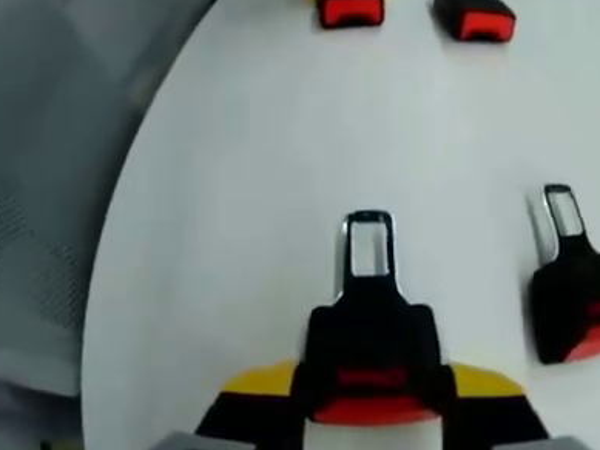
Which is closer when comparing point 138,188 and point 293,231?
point 293,231

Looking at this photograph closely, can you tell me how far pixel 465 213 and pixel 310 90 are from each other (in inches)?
4.75

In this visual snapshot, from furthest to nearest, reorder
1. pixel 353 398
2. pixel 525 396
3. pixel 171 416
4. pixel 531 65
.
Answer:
1. pixel 531 65
2. pixel 171 416
3. pixel 353 398
4. pixel 525 396

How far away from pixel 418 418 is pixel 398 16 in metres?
0.277

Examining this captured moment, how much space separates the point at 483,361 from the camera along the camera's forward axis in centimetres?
11.5

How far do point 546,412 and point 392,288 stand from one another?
9.7 centimetres

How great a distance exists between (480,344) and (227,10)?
1.130 feet

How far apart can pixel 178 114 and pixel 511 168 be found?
215 millimetres

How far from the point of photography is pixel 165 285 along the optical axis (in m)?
0.158

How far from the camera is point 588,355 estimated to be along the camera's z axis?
9.0cm

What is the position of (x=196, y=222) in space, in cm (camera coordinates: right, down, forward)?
(-5.6, -0.1, 16.9)

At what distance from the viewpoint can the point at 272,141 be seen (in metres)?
0.183

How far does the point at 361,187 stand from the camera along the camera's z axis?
0.160 metres

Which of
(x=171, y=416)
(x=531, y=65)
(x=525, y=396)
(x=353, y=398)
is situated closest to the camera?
(x=525, y=396)

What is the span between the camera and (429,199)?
15.1 cm

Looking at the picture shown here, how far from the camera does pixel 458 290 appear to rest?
130 millimetres

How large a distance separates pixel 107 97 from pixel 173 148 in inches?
3.99

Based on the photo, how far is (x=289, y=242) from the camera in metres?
0.155

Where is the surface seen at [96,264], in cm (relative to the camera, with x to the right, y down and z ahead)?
(-12.8, 2.4, 17.3)

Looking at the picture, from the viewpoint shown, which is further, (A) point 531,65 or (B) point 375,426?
(A) point 531,65

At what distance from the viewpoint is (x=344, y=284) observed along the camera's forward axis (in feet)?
0.439

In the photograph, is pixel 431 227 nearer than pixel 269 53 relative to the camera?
Yes

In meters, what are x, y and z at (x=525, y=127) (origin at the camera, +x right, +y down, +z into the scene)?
(0.135, -0.061, 0.158)
